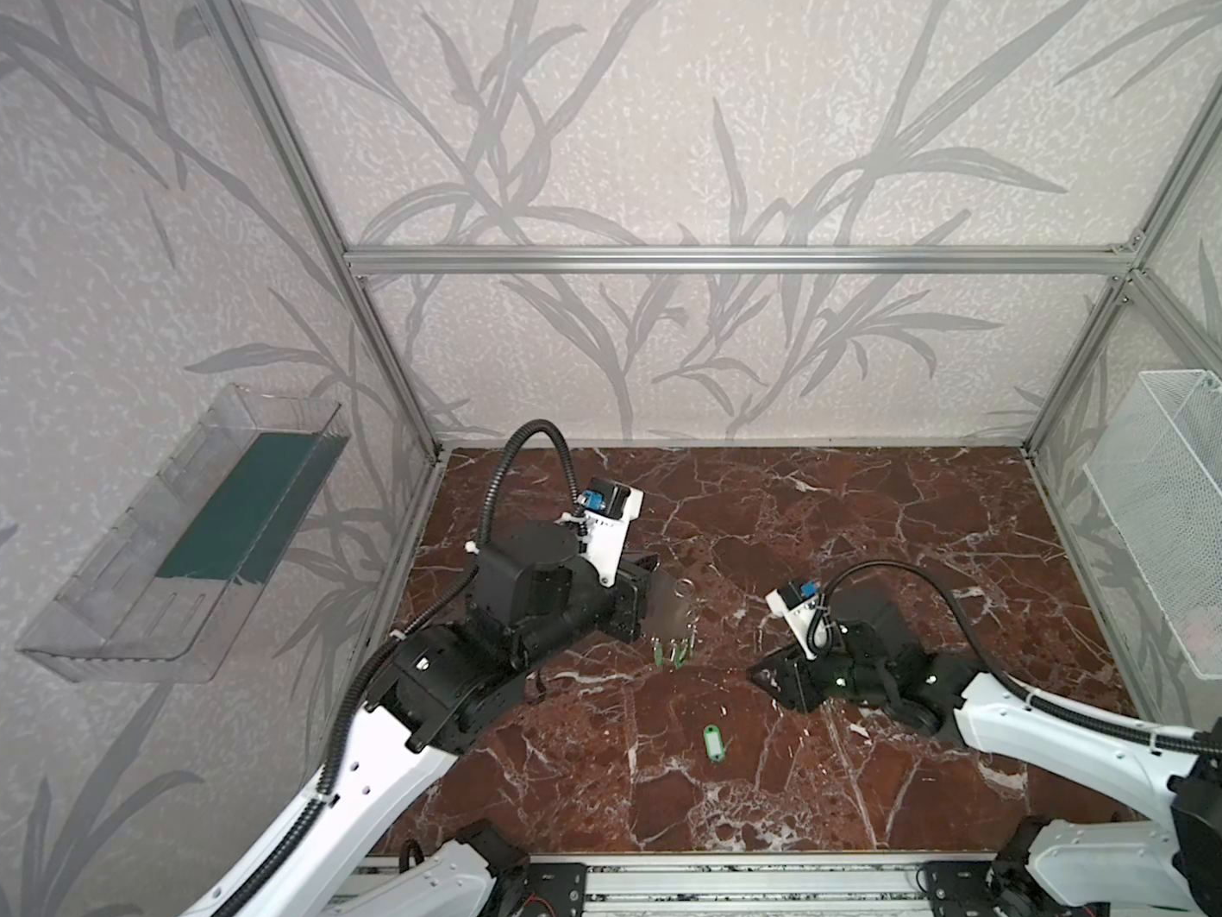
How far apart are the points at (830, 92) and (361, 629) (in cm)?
105.9
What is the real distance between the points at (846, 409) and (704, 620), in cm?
52.0
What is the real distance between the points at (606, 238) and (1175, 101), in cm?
78.6
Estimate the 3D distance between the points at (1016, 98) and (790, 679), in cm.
79.9
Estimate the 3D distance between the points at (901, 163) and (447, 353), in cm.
79.7
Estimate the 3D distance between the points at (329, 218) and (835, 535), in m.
0.914
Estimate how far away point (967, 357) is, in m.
1.147
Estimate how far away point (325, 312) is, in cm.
96.0
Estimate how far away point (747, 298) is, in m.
1.054
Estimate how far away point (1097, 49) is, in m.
0.787
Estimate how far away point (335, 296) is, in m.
0.982
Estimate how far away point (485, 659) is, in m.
0.463
